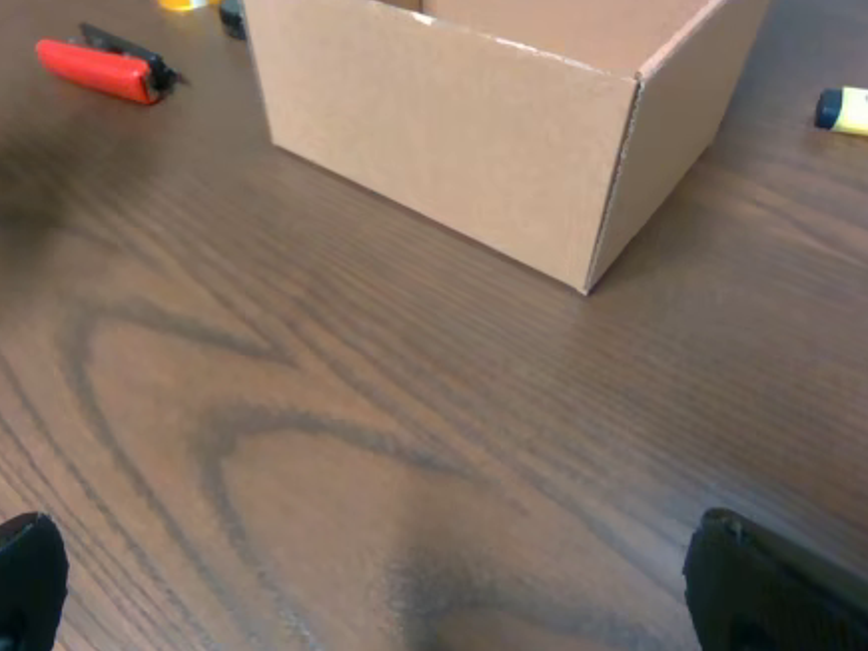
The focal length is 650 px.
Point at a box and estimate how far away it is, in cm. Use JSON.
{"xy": [507, 94], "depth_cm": 22.9}
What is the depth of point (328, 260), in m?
0.303
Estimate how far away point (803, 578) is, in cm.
7.3
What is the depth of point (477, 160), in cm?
26.2
